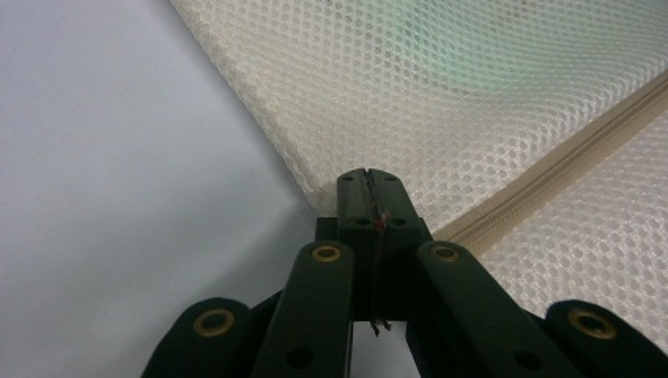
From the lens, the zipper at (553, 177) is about 12.1 cm away.
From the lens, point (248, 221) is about 11.1 cm away.
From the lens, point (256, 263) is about 10.6 cm away.
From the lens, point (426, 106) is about 13.8 cm away.
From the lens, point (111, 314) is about 9.6 cm away.
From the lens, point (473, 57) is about 14.8 cm away.
